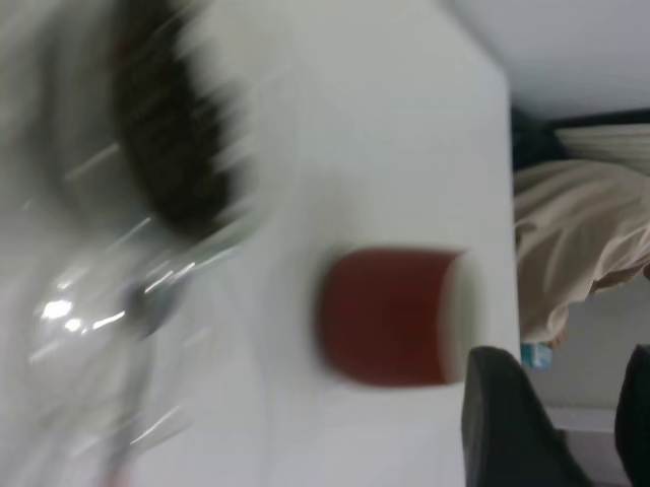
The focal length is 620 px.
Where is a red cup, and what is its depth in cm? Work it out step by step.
Pixel: (396, 324)
Edges: (396, 249), (396, 386)
Apparent size = 386 - 249 = 137 px
Physical size ≈ 8.7 cm
Depth = focal length * physical size / apparent size = 620 * 8.7 / 137 = 39.4 cm
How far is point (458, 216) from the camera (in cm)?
69.9
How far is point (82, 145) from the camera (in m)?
0.255
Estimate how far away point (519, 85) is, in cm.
96.7
